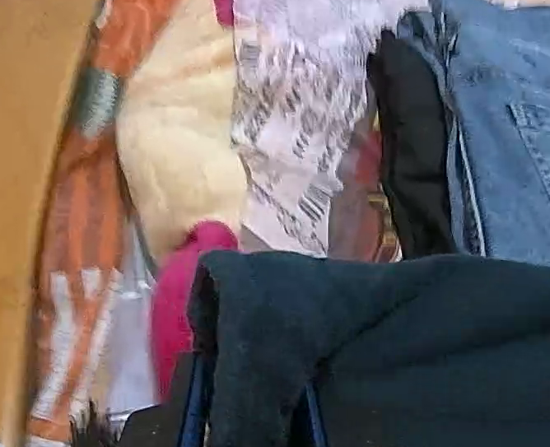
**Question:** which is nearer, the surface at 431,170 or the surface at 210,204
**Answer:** surface at 210,204

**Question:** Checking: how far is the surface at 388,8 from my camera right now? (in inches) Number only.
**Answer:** 15.3

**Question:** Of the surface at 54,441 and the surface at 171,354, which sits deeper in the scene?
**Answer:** surface at 54,441

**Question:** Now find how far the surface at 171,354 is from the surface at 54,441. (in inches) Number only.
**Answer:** 4.5

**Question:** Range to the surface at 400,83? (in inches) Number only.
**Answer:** 13.3

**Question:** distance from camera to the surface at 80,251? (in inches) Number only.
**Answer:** 12.9

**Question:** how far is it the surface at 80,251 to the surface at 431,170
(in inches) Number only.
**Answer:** 9.3

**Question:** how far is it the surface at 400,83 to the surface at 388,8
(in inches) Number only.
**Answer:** 3.7

